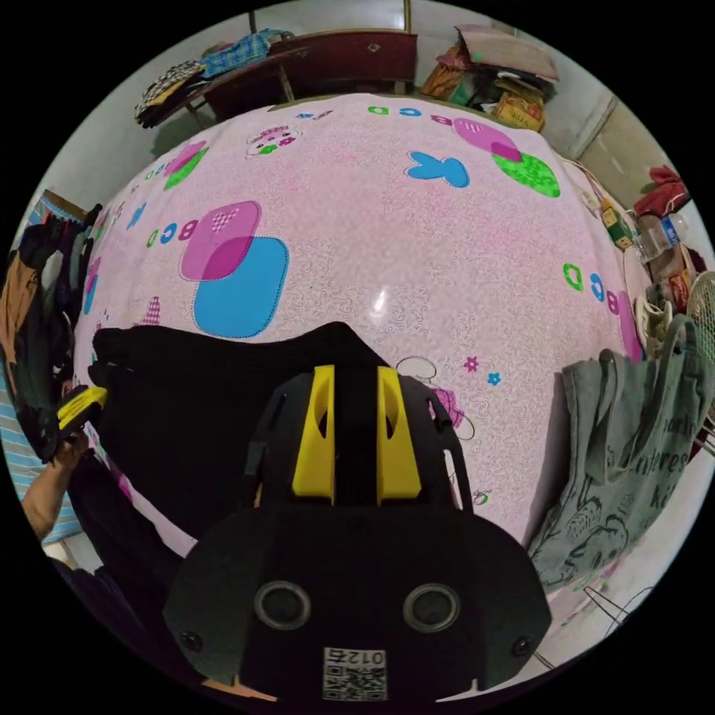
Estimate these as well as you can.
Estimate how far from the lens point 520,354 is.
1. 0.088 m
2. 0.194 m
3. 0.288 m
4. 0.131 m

2

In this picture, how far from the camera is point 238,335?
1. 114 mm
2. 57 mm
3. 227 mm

3

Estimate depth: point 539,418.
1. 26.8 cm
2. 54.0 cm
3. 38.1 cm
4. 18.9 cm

4

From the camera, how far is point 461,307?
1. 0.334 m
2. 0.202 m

2

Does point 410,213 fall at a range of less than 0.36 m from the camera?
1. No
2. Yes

2

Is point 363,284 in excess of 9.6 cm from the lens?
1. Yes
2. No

1

